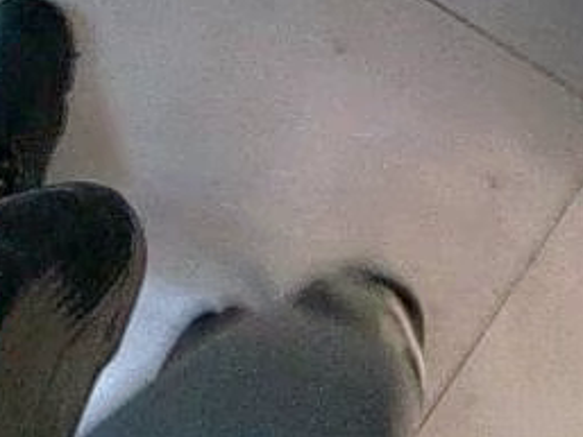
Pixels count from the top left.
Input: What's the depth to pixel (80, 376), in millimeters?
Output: 94mm
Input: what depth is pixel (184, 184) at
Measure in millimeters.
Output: 633mm
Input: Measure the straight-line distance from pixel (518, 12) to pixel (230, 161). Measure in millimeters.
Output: 217mm
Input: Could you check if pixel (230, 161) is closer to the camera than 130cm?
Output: Yep
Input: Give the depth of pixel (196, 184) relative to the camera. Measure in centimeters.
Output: 63.2cm
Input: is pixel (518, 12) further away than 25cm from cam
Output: Yep
